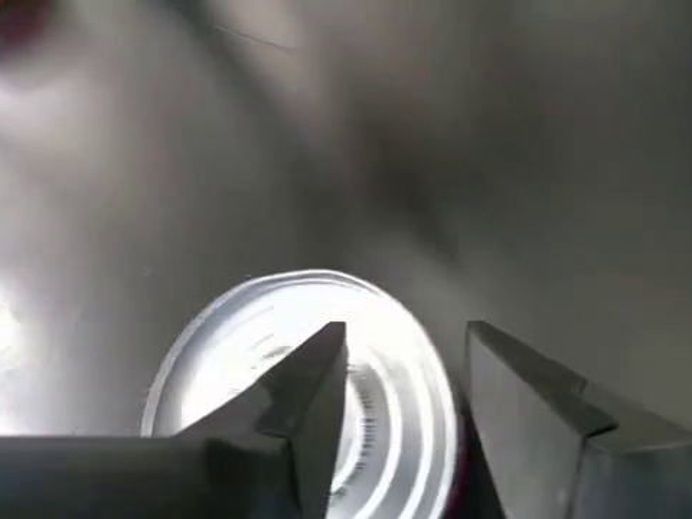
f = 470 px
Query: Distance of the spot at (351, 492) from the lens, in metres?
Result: Approximately 0.128 m.
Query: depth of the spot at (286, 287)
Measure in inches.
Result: About 6.4 in from the camera.
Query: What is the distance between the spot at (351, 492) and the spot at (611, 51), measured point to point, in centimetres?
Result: About 16.9 cm.
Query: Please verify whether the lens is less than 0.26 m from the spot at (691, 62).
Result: yes
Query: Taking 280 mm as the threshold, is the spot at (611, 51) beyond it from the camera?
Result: no
